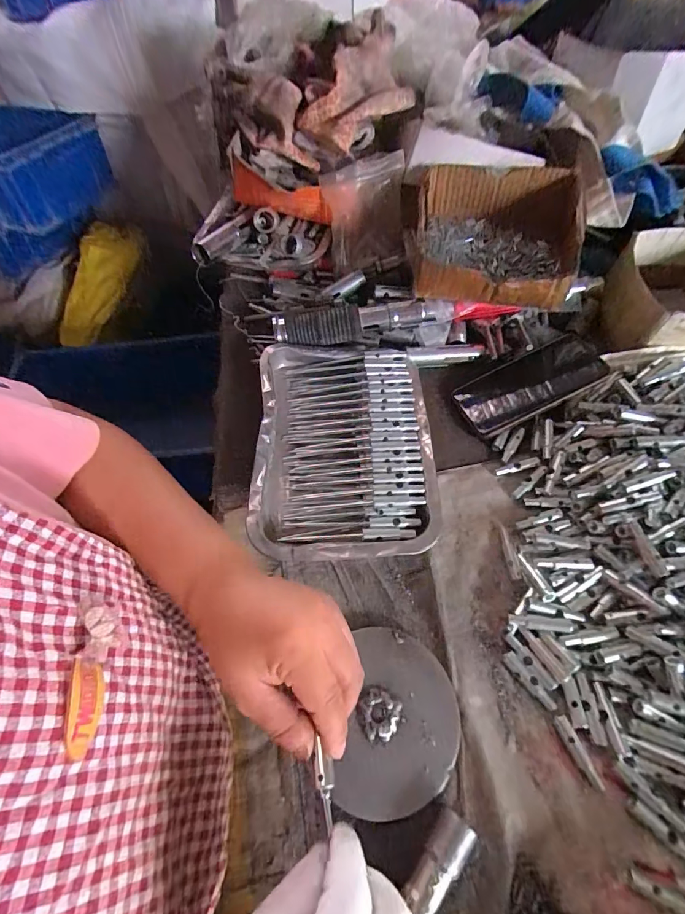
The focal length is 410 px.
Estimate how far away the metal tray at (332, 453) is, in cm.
44.4
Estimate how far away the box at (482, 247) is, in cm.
48.0
